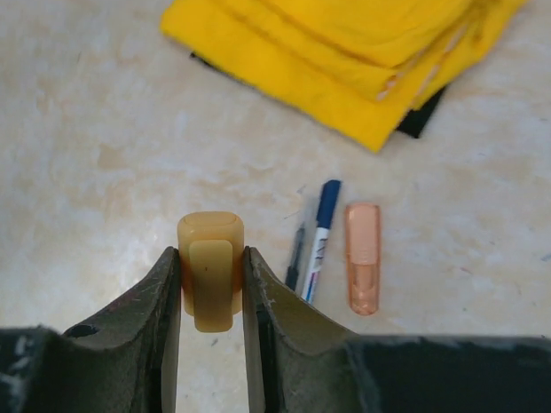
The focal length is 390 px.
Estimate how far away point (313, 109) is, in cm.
31.8
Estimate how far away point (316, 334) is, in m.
0.071
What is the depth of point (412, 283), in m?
0.288
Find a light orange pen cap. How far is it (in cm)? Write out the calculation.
Position in the image: (362, 212)
Edge pixels: (363, 202), (363, 314)
Size in the image = 314 - 202 = 112 px
Real size ≈ 8.4 cm
Distance = focal length × real size / size in the image = 390 × 8.4 / 112 = 29.2 cm
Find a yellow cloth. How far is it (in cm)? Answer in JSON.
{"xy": [349, 51], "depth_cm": 31.0}
